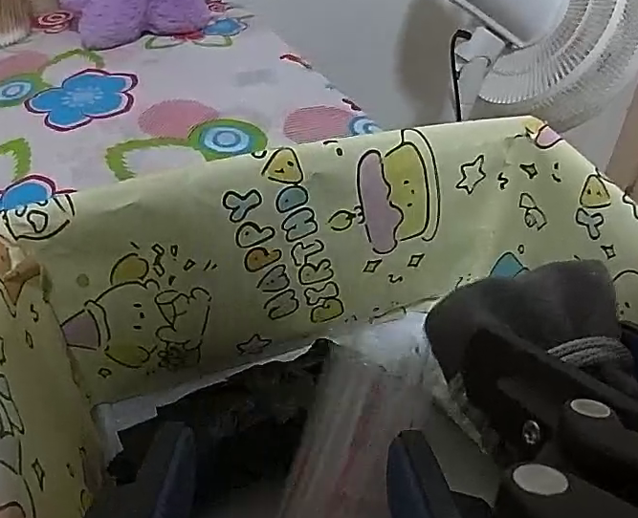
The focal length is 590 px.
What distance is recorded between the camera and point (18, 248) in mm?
143

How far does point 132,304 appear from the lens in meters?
0.17

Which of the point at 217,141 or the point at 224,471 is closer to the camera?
the point at 224,471

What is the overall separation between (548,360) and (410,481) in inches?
1.45

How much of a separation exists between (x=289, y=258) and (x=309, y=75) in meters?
0.29

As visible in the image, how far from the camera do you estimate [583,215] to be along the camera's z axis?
18.7 centimetres

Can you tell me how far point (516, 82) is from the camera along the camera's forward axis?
66.1 centimetres

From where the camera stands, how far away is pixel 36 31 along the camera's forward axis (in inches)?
19.69

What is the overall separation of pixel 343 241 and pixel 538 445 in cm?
11.3

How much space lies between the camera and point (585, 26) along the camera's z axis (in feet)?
1.90

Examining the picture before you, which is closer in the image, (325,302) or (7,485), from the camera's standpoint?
(7,485)

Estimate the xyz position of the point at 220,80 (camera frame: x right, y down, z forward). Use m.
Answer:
(-0.072, -0.133, 0.421)

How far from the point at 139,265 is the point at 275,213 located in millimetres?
44

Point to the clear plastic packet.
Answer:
[347, 434]

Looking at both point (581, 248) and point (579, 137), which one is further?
point (579, 137)

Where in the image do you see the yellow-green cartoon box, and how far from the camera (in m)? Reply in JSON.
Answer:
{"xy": [481, 205], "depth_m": 0.216}

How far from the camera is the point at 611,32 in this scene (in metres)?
0.55

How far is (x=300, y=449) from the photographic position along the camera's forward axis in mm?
173

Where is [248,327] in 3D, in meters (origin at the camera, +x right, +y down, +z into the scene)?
(-0.024, 0.023, 0.200)
